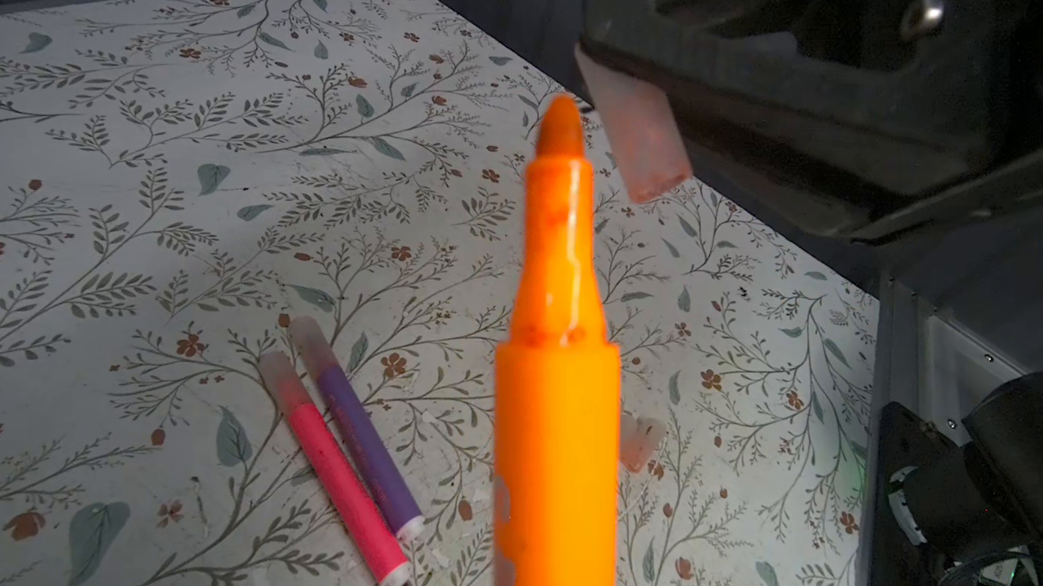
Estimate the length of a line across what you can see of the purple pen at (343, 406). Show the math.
Actual span ≈ 13.9 cm
Edges: (296, 319), (415, 537)
Span in pixels = √((415 - 296)² + (537 - 319)²) = 248 px
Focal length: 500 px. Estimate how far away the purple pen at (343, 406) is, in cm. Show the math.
Depth = focal length · actual span / span in pixels = 500 · 13.9 / 248 = 28.0 cm
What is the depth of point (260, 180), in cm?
34.9
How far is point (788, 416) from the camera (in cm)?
38.9
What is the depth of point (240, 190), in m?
0.340
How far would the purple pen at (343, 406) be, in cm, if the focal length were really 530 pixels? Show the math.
Depth = focal length · actual span / span in pixels = 530 · 13.9 / 248 = 29.7 cm
